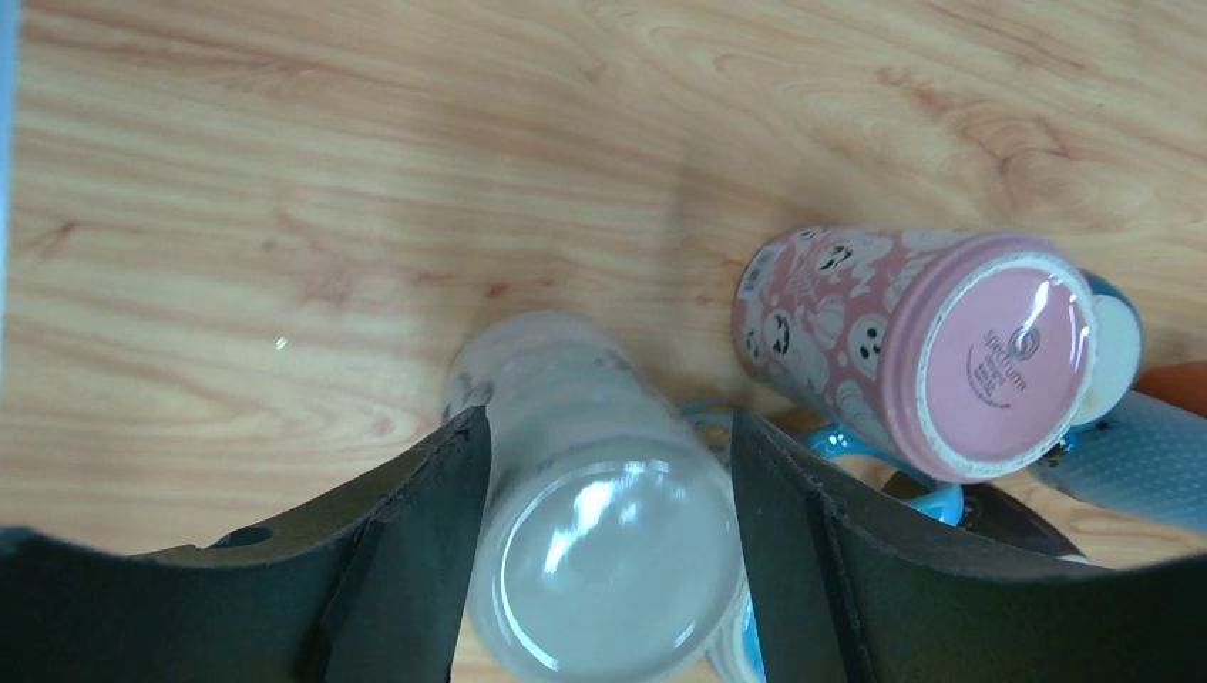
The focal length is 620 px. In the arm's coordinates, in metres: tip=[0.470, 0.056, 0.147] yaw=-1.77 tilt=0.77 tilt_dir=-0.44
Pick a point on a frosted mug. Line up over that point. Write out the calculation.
Frosted mug: at (591, 528)
Spot straight below the gripper: (605, 416)
Offset right in the image ~ -0.005 m
Offset up in the image ~ -0.025 m
Image right, in the arm's axes = (cos(yaw), sin(yaw)) = (cos(-1.77), sin(-1.77)) = (-0.198, -0.980)
Image up, in the arm's axes = (-sin(yaw), cos(yaw)) = (0.980, -0.198)
Move = offset right * image right + offset up * image up = -0.005 * (-0.198, -0.980) + (-0.025) * (0.980, -0.198) = (-0.024, 0.010) m
Goal = tip + move = (0.470, 0.056) + (-0.024, 0.010) = (0.446, 0.066) m
Length of the move = sqrt((-0.024)**2 + 0.010**2) = 0.026 m
Lined up to begin with (within 0.02 m)? 0.026 >= 0.02, so no
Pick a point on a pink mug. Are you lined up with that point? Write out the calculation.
Pink mug: at (911, 349)
Spot straight below the gripper: (605, 416)
Offset right in the image ~ 0.100 m
Offset up in the image ~ 0.013 m
Image right, in the arm's axes = (cos(yaw), sin(yaw)) = (cos(-1.77), sin(-1.77)) = (-0.198, -0.980)
Image up, in the arm's axes = (-sin(yaw), cos(yaw)) = (0.980, -0.198)
Move = offset right * image right + offset up * image up = 0.100 * (-0.198, -0.980) + 0.013 * (0.980, -0.198) = (-0.007, -0.101) m
Goal = tip + move = (0.470, 0.056) + (-0.007, -0.101) = (0.463, -0.045) m
Length of the move = sqrt((-0.007)**2 + (-0.101)**2) = 0.101 m
Lined up (within 0.02 m)? 0.101 >= 0.02, so no
